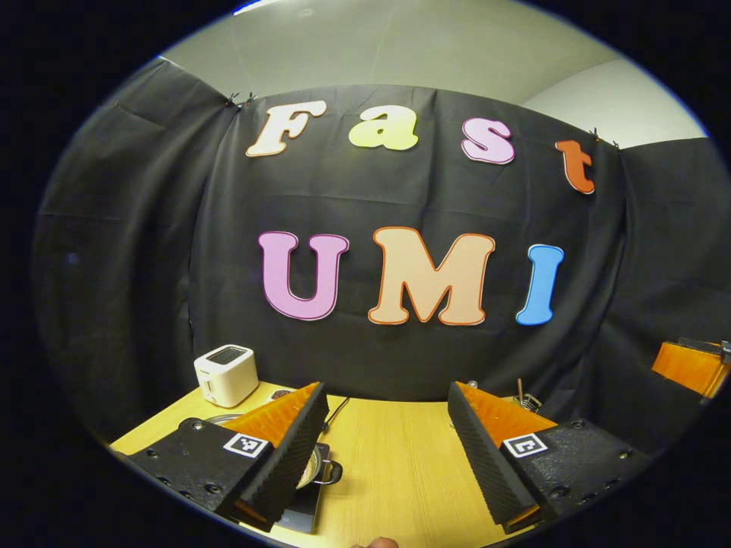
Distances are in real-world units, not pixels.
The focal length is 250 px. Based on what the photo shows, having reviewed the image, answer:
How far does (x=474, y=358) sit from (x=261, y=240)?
2.601 ft

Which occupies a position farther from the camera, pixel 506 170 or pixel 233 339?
pixel 233 339

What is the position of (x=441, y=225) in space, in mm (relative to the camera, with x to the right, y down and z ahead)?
(207, -152, 634)

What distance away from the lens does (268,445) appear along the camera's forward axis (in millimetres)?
66

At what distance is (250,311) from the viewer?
29.30 inches

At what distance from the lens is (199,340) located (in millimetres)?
765

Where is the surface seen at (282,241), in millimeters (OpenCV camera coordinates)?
(-254, -112, 709)

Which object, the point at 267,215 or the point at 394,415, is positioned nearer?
the point at 394,415

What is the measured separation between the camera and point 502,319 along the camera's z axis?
2.110ft

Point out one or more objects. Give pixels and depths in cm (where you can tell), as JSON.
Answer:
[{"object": "black cable", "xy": [335, 412]}, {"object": "dark induction cooktop", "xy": [304, 510]}, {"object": "stick", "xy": [519, 385], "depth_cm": 62.4}, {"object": "pot", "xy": [316, 466]}, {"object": "white toaster", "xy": [227, 374], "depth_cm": 55.2}, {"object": "wooden table", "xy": [388, 472]}]

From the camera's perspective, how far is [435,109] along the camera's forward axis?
24.80 inches

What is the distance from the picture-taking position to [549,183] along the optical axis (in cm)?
57.3

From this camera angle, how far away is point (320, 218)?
0.686 metres

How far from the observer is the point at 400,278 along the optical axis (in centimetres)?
65.0

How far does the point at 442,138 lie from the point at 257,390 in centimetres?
112.0

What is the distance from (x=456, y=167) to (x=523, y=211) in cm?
25.4

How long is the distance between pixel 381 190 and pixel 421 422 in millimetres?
785
